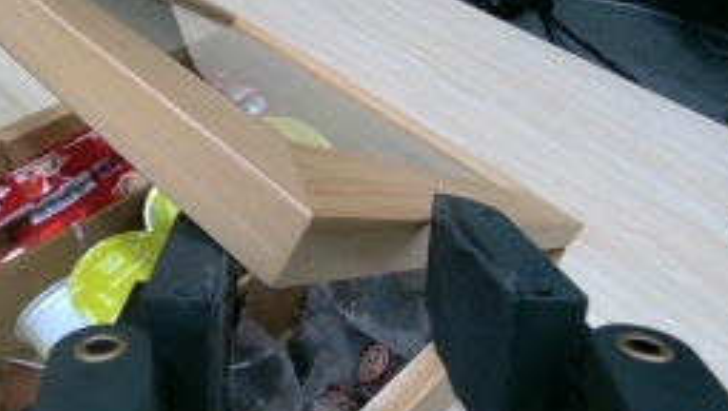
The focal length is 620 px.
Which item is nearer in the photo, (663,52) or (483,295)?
(483,295)

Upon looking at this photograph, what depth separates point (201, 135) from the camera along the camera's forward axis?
8.5 cm

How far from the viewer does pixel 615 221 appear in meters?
0.41

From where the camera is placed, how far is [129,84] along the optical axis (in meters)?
0.09

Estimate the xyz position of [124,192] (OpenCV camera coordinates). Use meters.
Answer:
(-0.109, -0.006, 0.270)

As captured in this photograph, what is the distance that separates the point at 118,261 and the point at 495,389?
190 millimetres

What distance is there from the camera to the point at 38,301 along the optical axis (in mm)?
238

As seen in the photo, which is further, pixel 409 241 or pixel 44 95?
pixel 44 95

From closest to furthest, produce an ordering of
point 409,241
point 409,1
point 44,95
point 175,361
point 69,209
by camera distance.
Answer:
1. point 175,361
2. point 409,241
3. point 69,209
4. point 44,95
5. point 409,1

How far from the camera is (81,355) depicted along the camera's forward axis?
63 millimetres

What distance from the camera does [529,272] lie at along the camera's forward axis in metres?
0.08

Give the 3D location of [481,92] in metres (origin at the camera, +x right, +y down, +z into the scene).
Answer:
(0.087, -0.086, 0.489)

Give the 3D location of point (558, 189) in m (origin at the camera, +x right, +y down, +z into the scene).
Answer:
(0.123, -0.010, 0.423)

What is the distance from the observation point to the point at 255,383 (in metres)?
0.23

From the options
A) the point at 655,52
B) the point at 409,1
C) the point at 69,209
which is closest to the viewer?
the point at 69,209

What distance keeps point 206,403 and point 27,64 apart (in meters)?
0.08

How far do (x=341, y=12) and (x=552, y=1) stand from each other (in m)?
1.58

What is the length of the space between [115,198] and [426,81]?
28.8 centimetres

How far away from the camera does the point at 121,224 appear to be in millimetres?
263

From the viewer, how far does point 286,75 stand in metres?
0.32

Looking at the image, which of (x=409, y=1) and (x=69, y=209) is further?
(x=409, y=1)

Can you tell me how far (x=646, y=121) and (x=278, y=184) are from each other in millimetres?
469

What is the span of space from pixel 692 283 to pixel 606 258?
0.155ft
